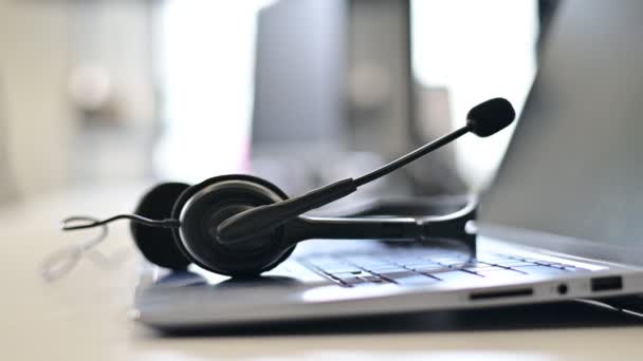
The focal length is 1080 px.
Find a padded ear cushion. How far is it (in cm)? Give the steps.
Location: (205, 185)
Edges: (175, 240), (271, 183)
Size in the image = √((271 - 175)² + (240 - 183)²) = 112 px
Physical size ≈ 6.1 cm
Depth = focal length · physical size / size in the image = 1080 · 6.1 / 112 = 58.8 cm
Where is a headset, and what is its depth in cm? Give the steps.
Location: (275, 219)
Edges: (78, 250), (513, 117)
Size in the image = √((513 - 78)² + (250 - 117)²) = 455 px
Physical size ≈ 24.7 cm
Depth = focal length · physical size / size in the image = 1080 · 24.7 / 455 = 58.6 cm
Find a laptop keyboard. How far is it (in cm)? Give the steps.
Location: (427, 268)
Edges: (300, 262), (588, 270)
Size in the image = √((588 - 300)² + (270 - 262)²) = 288 px
Physical size ≈ 15.8 cm
Depth = focal length · physical size / size in the image = 1080 · 15.8 / 288 = 59.2 cm
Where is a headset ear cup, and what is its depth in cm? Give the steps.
Location: (159, 236)
Edges: (158, 185), (161, 266)
Size in the image = √((161 - 158)² + (266 - 185)²) = 81 px
Physical size ≈ 5.1 cm
Depth = focal length · physical size / size in the image = 1080 · 5.1 / 81 = 68.0 cm
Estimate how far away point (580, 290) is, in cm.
52.4
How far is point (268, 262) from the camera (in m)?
0.590
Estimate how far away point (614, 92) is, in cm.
62.0
